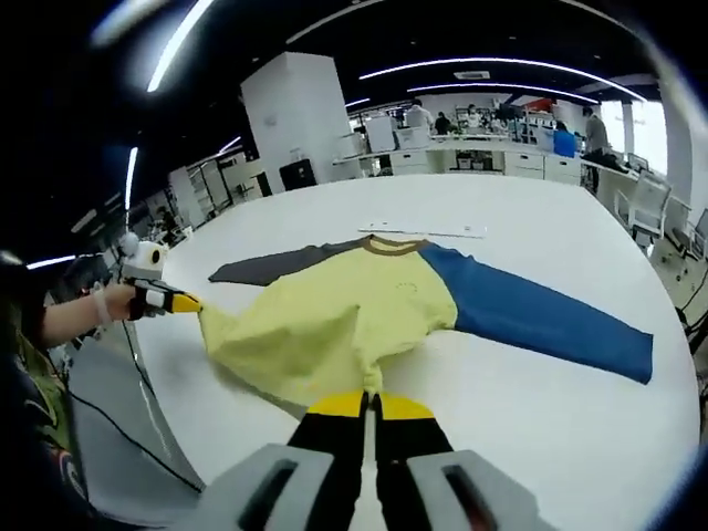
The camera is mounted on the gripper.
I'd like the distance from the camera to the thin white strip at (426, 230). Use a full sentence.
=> From where the picture was taken, the thin white strip at (426, 230) is about 0.489 m away.
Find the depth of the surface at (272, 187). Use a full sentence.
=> From the lens, the surface at (272, 187) is about 2.956 m away.
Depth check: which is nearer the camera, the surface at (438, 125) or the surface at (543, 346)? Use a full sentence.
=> Depth-wise, of the surface at (438, 125) and the surface at (543, 346), the nearer is the surface at (543, 346).
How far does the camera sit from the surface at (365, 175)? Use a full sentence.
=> The scene depth at the surface at (365, 175) is 3.208 m.
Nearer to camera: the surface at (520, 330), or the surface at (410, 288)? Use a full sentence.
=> For the surface at (520, 330) versus the surface at (410, 288), closer to the camera is the surface at (520, 330).
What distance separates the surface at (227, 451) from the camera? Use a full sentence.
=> Seen from the camera, the surface at (227, 451) lies at a depth of 0.175 m.
